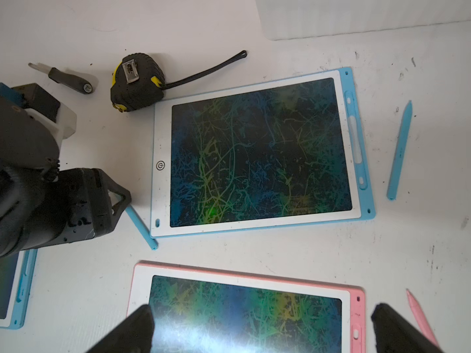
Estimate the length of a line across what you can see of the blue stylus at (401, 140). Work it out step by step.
Real size ≈ 12.1 cm
Edges: (390, 200), (410, 100)
Size in the image = √((410 − 390)² + (200 − 100)²) = 102 px
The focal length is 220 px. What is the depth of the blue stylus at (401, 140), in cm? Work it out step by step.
Distance from the camera = focal length × real size / size in the image = 220 × 12.1 / 102 = 26.1 cm
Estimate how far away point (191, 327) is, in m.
0.260
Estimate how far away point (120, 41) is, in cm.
36.9
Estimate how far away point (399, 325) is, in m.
0.082
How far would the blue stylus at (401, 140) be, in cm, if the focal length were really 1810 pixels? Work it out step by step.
Distance from the camera = focal length × real size / size in the image = 1810 × 12.1 / 102 = 214.7 cm
